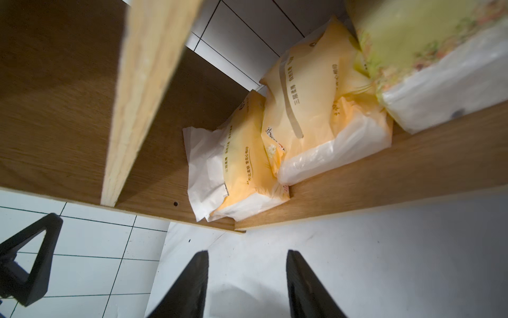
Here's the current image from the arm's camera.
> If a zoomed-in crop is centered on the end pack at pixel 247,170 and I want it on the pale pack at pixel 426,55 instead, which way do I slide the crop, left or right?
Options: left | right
right
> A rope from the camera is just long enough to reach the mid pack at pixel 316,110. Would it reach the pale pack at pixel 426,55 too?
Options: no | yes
yes
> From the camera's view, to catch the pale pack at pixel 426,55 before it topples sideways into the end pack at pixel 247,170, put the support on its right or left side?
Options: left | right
left
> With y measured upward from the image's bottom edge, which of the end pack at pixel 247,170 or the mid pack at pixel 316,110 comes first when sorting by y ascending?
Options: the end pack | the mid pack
the end pack
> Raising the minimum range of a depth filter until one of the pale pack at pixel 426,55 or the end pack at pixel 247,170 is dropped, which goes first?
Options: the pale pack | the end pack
the pale pack
